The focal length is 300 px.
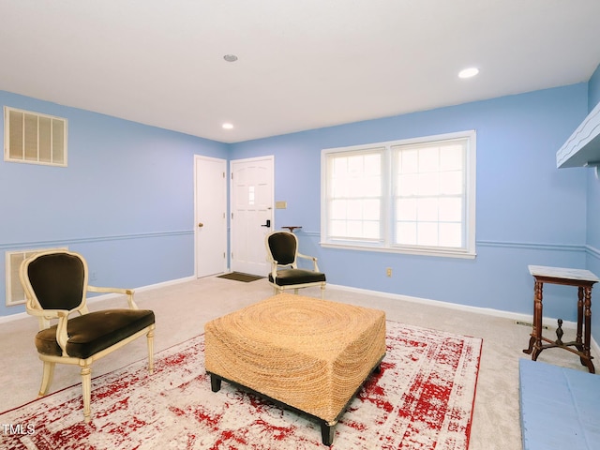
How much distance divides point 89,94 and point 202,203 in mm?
2453

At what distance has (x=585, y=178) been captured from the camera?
3029 mm

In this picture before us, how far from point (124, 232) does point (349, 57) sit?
379 centimetres

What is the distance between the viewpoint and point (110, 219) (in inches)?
166

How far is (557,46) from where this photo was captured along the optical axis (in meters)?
2.38

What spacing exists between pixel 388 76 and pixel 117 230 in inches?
158

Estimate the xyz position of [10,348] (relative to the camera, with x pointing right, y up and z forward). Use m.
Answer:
(-2.58, -1.10, 2.68)

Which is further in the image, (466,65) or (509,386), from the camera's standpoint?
(466,65)

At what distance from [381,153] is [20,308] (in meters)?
4.87

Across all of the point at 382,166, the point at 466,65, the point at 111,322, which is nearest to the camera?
the point at 111,322

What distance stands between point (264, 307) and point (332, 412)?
1001 mm

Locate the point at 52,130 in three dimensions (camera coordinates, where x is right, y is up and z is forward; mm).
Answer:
(-2994, 1138, 3633)

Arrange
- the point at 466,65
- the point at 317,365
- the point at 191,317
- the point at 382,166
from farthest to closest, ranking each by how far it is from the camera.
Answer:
the point at 382,166 > the point at 191,317 > the point at 466,65 > the point at 317,365

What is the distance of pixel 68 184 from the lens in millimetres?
3797

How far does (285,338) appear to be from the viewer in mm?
1811

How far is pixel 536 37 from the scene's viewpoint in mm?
2264

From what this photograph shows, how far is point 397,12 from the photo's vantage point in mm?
1981

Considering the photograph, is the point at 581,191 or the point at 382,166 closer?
the point at 581,191

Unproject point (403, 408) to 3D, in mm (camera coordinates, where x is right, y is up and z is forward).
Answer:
(639, -1130, 1855)

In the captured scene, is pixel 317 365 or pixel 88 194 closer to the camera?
pixel 317 365

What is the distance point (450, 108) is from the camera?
12.2 ft

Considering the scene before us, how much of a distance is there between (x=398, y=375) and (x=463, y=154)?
277cm

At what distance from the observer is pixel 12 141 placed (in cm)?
336
